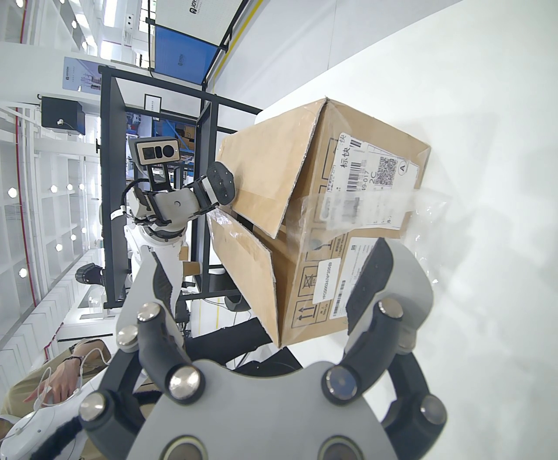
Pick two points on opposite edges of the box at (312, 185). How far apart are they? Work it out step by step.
Physical span ~ 23.9 cm
Edges: (253, 311), (350, 107)
Span in pixels = sqrt((350 - 253)**2 + (311 - 107)**2) = 226 px
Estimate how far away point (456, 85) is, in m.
0.215
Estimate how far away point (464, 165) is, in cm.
21.3
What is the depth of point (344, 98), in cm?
35.7
